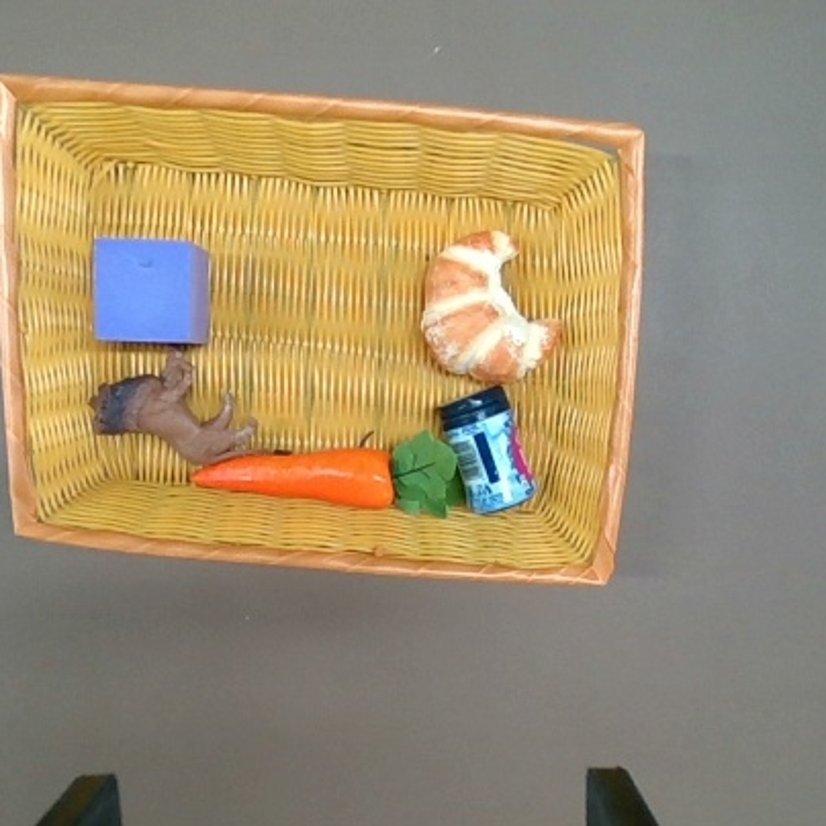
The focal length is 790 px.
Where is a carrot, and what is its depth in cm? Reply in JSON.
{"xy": [352, 479], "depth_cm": 53.4}
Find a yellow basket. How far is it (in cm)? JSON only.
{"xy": [319, 203], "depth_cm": 53.7}
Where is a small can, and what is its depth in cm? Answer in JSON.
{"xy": [479, 428], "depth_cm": 51.7}
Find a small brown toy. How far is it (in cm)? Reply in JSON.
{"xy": [144, 403], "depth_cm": 53.2}
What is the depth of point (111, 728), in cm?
59.9
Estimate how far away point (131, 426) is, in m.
0.539
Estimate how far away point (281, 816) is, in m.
0.609
